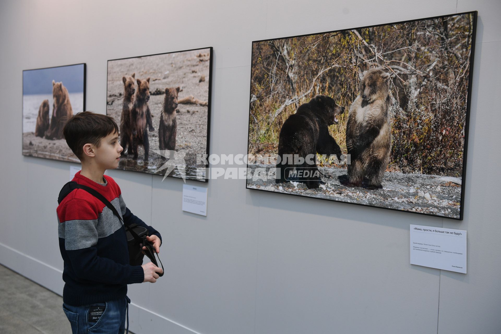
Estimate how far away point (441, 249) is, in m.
1.76
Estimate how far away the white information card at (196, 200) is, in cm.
273.0
